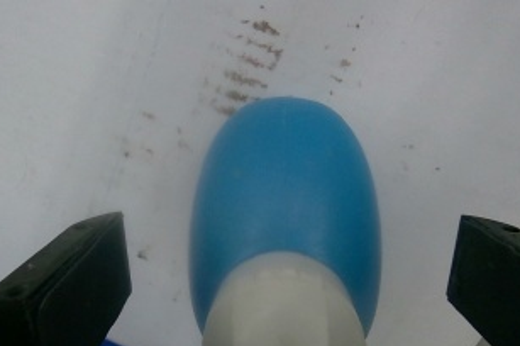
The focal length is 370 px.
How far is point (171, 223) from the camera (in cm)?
26.9
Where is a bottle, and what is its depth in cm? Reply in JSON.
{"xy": [283, 253], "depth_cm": 8.0}
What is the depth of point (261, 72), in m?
0.237
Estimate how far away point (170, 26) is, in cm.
23.4
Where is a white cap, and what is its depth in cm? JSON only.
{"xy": [283, 338], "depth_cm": 6.6}
